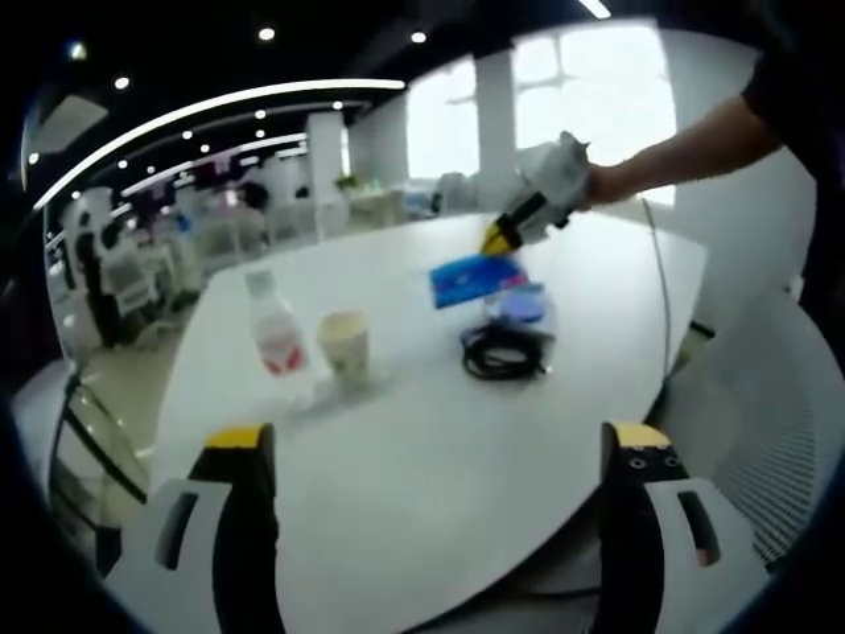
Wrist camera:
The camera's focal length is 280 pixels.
Does `assert z(the paper cup) <= z(the thin white strip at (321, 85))` pass, with z the distance along the camera's optical axis?
[a] no
[b] yes
=> b
Flicking between left and right images of a stereo camera here, which would appear to jump less: the thin white strip or the paper cup?
[a] the paper cup
[b] the thin white strip
=> b
